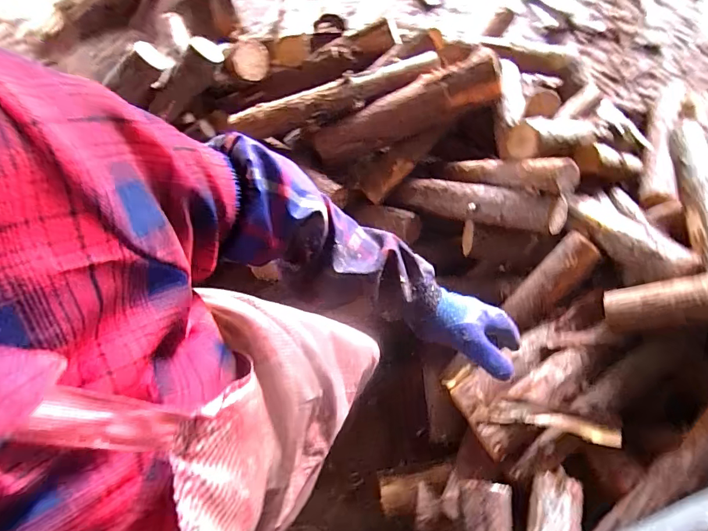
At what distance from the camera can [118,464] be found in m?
0.223

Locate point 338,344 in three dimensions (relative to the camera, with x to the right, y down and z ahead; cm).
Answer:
(-2.2, 13.6, 73.8)

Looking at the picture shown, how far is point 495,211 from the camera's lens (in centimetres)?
102.1

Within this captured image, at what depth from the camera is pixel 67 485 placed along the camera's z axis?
0.207m

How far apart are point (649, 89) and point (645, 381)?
4.175 ft

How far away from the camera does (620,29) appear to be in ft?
5.438

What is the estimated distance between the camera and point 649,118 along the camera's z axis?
1.368 meters

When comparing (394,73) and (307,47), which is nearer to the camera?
(394,73)

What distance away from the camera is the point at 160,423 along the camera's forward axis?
0.718 feet

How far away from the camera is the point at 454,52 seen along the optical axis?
4.307 feet

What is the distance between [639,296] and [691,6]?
5.308 ft

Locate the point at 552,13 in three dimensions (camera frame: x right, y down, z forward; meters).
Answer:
(0.846, -1.070, 1.729)

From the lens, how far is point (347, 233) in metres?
0.427

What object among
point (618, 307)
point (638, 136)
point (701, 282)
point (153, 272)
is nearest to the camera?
point (153, 272)

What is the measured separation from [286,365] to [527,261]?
0.820 metres

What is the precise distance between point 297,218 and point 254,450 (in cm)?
19.0

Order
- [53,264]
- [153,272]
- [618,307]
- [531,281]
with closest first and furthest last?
[53,264] → [153,272] → [618,307] → [531,281]

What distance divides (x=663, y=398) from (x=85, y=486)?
1.049 metres

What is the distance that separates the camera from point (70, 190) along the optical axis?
19.0cm

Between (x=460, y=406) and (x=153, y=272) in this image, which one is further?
(x=460, y=406)

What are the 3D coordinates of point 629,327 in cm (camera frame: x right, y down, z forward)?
(59.2, 13.2, 85.6)

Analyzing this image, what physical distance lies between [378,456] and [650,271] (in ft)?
2.835

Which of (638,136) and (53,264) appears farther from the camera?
(638,136)
